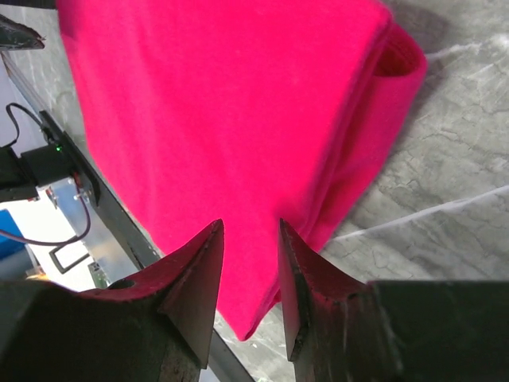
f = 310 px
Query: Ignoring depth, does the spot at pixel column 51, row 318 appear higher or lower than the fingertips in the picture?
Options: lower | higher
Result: lower
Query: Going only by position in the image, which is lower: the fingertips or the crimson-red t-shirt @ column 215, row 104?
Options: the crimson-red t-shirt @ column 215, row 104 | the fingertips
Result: the fingertips
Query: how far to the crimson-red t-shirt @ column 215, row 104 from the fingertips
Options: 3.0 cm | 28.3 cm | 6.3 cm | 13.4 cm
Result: 6.3 cm
